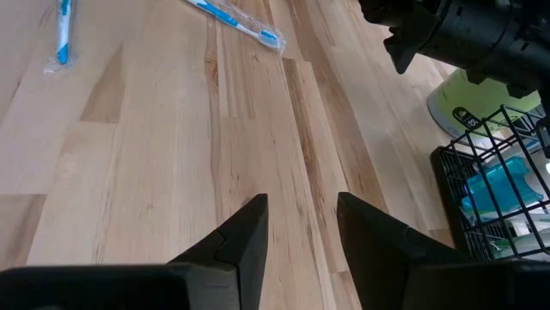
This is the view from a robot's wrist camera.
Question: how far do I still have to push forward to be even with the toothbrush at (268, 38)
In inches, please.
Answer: Approximately 13.0 in

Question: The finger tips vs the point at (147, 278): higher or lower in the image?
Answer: Higher

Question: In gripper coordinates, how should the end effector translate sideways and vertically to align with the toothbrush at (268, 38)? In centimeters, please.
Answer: Left: 2.9 cm / up: 7.3 cm

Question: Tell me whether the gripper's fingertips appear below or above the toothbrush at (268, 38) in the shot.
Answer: Below

